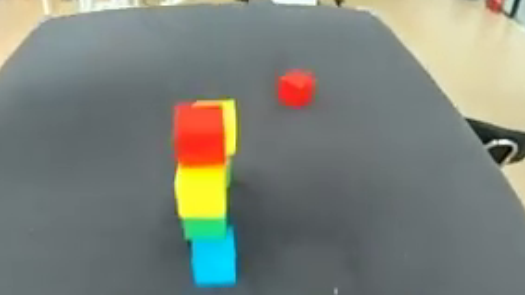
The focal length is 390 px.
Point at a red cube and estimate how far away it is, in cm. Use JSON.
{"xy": [199, 134], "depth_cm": 22.4}
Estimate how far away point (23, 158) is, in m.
0.36
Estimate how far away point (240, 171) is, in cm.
37.1
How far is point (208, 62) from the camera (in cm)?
52.1
